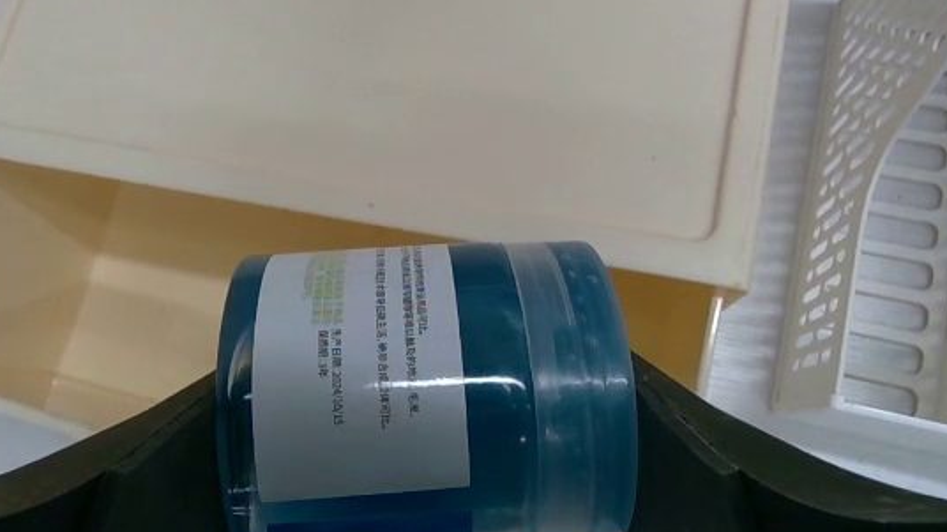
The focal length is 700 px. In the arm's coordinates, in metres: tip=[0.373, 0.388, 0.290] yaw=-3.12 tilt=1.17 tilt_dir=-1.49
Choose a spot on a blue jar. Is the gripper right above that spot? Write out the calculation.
Blue jar: pixel (426, 402)
Going straight down, the gripper lands at: (438, 363)
Gap right in the image ≈ 0.006 m
Gap up in the image ≈ -0.013 m
Image right, in the arm's axes = (cos(yaw), sin(yaw)) = (cos(-3.12), sin(-3.12)) = (-1.000, -0.022)
Image up, in the arm's axes = (-sin(yaw), cos(yaw)) = (0.022, -1.000)
Move = gap right · image right + gap up · image up = 0.006 · (-1.000, -0.022) + (-0.013) · (0.022, -1.000) = (-0.006, 0.013) m
Target = tip + move = (0.373, 0.388) + (-0.006, 0.013) = (0.367, 0.401) m
Length of the move = √((-0.006)² + 0.013²) = 0.014 m
Lined up (within 0.02 m)? 0.014 < 0.02, so yes
